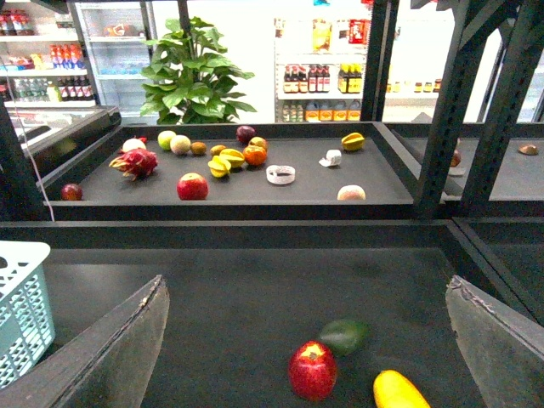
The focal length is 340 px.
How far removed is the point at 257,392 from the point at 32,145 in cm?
104.0

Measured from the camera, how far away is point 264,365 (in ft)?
1.905

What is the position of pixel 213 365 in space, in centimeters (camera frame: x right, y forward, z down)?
(-10.2, 58.4, 27.4)

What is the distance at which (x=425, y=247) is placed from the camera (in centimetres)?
84.7

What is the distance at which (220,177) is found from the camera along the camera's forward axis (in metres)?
1.209

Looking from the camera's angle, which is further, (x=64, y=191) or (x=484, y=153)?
(x=64, y=191)

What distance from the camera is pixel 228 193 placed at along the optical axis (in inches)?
43.52

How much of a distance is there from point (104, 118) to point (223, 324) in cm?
116.4

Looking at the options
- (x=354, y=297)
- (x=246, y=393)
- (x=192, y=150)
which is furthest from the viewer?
(x=192, y=150)

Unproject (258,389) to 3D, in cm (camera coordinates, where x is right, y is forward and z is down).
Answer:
(-2.2, 54.4, 29.4)

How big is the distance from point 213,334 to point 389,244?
1.572ft

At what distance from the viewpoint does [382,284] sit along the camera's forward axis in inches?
29.22

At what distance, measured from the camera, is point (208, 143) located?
1526 millimetres

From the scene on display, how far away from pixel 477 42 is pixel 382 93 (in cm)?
124.0

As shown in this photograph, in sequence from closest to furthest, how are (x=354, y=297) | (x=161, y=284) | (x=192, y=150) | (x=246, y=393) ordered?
(x=161, y=284) < (x=246, y=393) < (x=354, y=297) < (x=192, y=150)

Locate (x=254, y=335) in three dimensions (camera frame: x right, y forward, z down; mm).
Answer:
(-34, 635, 240)

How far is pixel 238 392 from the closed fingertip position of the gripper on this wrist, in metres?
0.523

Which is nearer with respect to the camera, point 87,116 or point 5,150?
point 5,150

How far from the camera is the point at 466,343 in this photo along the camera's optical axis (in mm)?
91

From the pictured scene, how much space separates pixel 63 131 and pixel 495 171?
54.16 inches

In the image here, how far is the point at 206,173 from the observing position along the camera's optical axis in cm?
123.3

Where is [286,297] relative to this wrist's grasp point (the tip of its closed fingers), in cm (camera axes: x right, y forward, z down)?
(2.1, 61.8, 16.7)

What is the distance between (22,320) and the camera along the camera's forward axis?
1.685 feet

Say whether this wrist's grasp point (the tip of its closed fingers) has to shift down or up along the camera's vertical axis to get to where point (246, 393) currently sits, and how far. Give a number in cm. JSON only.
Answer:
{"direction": "down", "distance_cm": 27.5}

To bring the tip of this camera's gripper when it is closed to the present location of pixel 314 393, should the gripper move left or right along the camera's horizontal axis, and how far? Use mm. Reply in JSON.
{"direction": "right", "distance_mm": 56}

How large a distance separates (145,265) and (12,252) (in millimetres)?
304

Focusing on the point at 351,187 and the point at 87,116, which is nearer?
the point at 351,187
